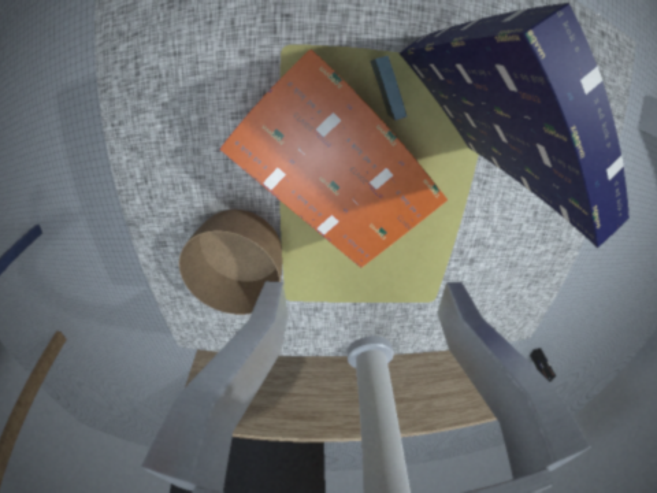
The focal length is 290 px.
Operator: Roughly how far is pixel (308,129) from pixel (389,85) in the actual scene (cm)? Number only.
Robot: 10
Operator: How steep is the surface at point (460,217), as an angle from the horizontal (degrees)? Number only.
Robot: 4
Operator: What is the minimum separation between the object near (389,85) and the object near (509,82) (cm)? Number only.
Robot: 2
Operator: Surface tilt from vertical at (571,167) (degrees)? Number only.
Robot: 0
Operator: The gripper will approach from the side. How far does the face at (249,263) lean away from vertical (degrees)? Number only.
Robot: 90
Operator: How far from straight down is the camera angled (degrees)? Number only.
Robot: 34
